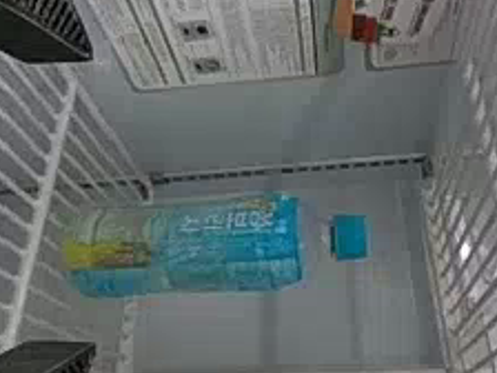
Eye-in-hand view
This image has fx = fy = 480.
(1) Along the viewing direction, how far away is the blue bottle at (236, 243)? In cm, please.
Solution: ~30.6 centimeters
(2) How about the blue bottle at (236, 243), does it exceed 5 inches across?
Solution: no
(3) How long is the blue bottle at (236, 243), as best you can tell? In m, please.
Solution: ~0.158 meters
